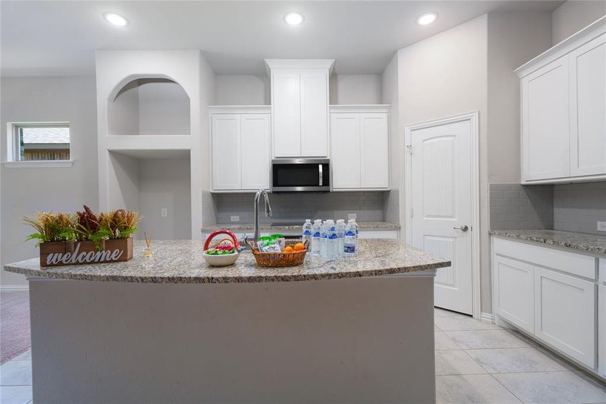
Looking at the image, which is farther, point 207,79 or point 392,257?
point 207,79

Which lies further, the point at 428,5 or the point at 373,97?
the point at 373,97

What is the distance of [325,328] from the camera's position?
1.42 m

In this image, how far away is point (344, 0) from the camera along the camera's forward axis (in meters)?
2.53

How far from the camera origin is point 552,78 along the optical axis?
231 cm

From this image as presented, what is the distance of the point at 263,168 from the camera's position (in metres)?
3.66

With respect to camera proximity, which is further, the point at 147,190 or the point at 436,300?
the point at 147,190

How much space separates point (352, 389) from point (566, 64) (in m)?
2.82

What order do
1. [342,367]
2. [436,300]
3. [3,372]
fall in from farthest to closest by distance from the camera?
[436,300], [3,372], [342,367]

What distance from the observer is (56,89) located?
389cm

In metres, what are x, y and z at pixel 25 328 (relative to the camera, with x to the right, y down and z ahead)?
(-2.74, 1.25, 2.76)

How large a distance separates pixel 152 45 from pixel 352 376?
12.3 ft

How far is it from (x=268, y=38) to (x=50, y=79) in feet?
10.6

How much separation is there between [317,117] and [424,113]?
1262mm

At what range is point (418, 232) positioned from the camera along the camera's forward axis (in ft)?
10.5

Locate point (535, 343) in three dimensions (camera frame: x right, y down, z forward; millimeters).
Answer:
(1965, 1193, 2365)

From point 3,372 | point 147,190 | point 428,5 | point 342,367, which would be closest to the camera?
point 342,367

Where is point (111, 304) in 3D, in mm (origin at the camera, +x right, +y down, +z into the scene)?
(-978, 523, 1425)

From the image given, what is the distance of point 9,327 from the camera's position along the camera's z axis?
110 inches

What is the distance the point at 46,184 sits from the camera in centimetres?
389

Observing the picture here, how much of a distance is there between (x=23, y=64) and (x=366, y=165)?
4587 millimetres

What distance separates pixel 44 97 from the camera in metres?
3.89

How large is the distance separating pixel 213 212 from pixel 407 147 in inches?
103
